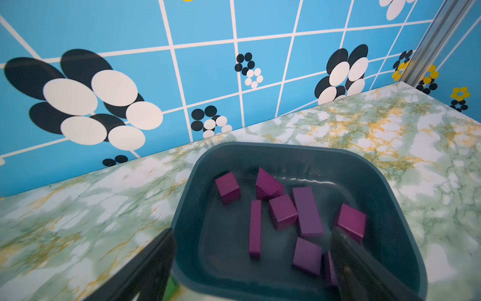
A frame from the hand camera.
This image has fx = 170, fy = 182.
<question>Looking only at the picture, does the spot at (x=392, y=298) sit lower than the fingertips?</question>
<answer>Yes.</answer>
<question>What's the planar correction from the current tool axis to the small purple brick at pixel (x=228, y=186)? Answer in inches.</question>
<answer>1.2 in to the left / 3.1 in down.</answer>
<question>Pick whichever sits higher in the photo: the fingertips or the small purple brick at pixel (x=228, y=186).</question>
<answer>The small purple brick at pixel (x=228, y=186).</answer>
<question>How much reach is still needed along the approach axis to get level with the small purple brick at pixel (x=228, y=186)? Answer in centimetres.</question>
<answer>Around 12.9 cm.</answer>
